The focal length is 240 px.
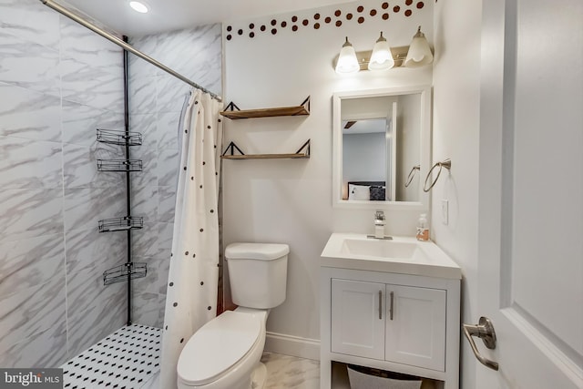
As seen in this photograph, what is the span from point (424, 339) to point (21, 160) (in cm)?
240

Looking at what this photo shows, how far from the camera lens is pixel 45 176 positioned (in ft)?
5.10

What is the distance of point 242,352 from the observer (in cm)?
120

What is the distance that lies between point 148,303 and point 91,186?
107cm

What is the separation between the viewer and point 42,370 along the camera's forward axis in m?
1.50

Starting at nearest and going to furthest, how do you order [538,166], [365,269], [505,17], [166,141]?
[538,166] → [505,17] → [365,269] → [166,141]

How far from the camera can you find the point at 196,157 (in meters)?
1.59

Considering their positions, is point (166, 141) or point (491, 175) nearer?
point (491, 175)

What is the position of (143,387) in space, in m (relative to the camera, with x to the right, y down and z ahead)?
(-0.90, 1.18, 1.49)

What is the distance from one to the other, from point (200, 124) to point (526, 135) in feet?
5.19

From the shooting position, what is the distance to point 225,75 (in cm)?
191

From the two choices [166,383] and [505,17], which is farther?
[166,383]

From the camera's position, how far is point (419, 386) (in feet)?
3.97

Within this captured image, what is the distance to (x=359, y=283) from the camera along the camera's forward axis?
1234mm

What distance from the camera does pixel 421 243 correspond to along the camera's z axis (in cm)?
148

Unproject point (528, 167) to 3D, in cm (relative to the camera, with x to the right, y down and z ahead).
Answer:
(43, -5, 44)

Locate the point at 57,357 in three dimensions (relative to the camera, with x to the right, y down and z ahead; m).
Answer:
(-1.55, 1.08, 1.62)

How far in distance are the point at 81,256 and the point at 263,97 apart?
176 cm

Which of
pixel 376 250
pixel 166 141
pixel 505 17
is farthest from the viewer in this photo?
pixel 166 141

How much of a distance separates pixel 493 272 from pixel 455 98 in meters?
0.97

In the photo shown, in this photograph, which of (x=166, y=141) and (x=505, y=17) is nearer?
(x=505, y=17)

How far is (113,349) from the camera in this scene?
182cm

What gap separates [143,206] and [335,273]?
68.3 inches
